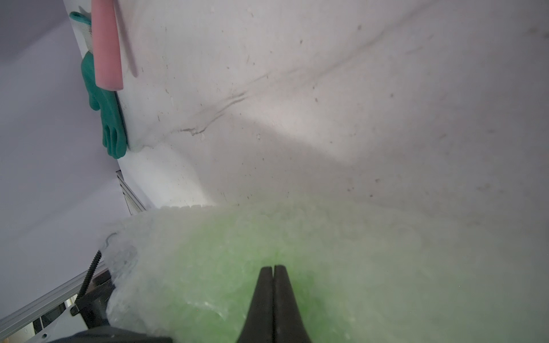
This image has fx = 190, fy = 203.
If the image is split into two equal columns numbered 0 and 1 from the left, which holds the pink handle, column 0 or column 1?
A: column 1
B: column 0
B
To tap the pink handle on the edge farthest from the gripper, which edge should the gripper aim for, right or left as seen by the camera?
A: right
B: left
B
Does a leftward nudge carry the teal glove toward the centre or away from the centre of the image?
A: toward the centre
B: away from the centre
B
